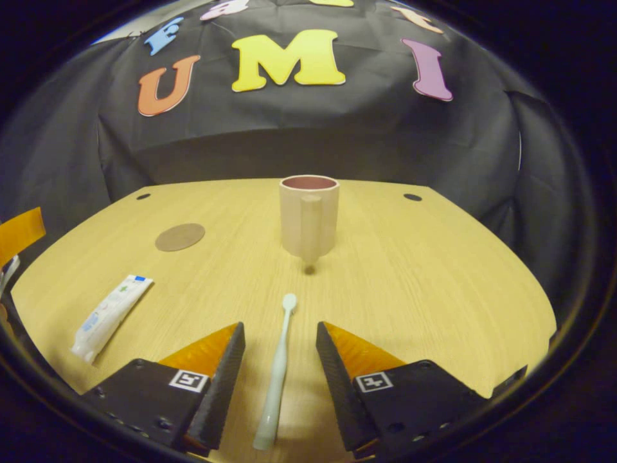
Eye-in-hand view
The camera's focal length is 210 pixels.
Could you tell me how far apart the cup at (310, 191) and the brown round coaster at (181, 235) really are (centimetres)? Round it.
25 centimetres

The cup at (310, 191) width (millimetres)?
71 millimetres

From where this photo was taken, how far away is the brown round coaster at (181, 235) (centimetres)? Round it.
34 centimetres

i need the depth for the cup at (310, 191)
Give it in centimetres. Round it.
22 centimetres

